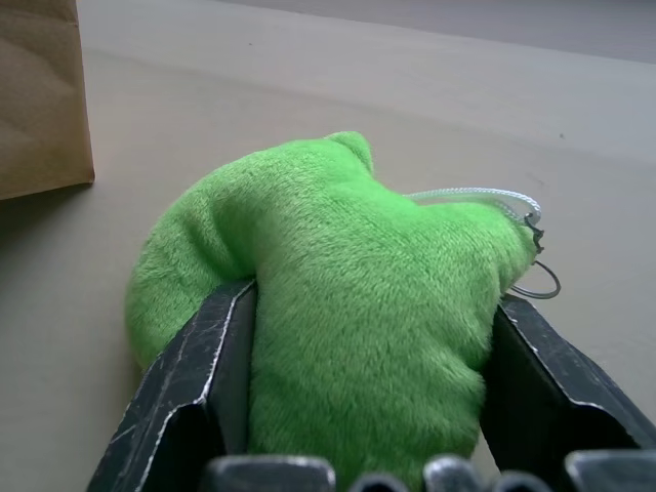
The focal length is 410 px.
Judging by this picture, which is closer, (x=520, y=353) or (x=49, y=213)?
(x=520, y=353)

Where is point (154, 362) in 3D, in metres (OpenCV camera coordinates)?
(-0.028, 0.019, 0.066)

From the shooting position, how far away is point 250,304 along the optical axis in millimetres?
85

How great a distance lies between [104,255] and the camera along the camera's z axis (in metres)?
0.125

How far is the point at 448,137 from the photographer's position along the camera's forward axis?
5.98 inches

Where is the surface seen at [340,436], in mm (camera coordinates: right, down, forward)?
(3, 31, 66)

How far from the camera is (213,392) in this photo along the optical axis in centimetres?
6.1

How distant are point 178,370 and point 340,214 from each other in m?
0.043

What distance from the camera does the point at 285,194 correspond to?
9.4 cm

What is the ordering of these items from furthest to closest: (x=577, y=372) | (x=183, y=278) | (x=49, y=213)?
(x=49, y=213), (x=183, y=278), (x=577, y=372)

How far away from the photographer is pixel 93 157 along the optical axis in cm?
15.3

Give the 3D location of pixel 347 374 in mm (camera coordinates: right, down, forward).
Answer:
(4, 21, 68)

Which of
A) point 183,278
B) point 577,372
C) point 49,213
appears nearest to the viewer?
point 577,372

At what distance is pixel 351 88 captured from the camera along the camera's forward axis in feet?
0.560

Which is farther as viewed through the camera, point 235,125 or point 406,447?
point 235,125

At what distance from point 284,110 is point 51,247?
97 mm

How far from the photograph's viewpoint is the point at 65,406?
0.100 meters

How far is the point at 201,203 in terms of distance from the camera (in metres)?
0.106

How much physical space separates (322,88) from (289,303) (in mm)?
122

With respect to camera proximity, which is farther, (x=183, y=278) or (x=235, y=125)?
(x=235, y=125)

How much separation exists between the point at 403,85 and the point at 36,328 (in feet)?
0.517

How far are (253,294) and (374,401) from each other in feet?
0.117

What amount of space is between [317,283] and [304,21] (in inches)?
6.94
